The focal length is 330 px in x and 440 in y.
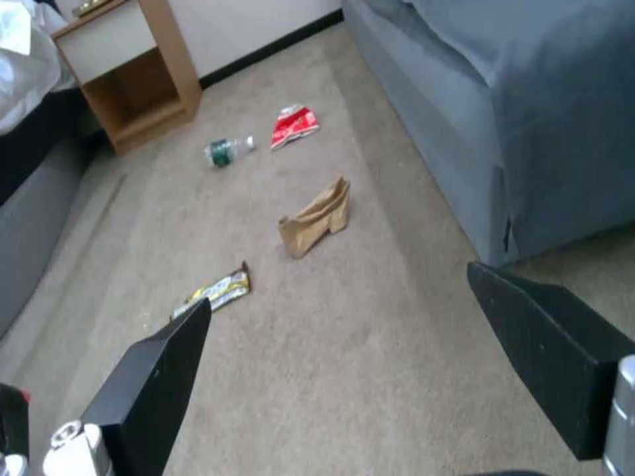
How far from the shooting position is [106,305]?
0.857 m

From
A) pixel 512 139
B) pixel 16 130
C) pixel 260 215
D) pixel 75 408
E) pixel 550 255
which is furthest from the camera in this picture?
pixel 16 130

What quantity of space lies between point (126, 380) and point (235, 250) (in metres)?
0.749

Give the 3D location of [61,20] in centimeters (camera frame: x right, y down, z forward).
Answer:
(-117.8, -74.1, 148.9)

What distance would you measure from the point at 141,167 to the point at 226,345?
998 millimetres

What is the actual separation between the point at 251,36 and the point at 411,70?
1316mm

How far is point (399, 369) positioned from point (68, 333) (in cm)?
84.1

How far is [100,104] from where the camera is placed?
58.25 inches

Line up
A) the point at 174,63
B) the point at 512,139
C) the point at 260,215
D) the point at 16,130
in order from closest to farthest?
the point at 512,139
the point at 260,215
the point at 16,130
the point at 174,63

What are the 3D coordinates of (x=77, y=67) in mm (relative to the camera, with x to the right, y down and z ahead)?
(-1000, -527, 1349)

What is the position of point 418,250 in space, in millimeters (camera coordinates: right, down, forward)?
(195, 23, 628)

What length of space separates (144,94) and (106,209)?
713mm

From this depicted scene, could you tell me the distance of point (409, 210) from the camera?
27.56 inches

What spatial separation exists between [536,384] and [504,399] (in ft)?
1.322

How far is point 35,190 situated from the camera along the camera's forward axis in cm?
117.0

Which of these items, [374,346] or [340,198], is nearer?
[374,346]

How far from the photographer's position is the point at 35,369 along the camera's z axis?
791mm

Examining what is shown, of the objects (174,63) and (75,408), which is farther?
(174,63)

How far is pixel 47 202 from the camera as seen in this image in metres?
1.213

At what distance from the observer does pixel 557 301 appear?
3.61 inches

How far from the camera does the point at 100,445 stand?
0.067 m

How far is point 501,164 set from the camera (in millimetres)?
381
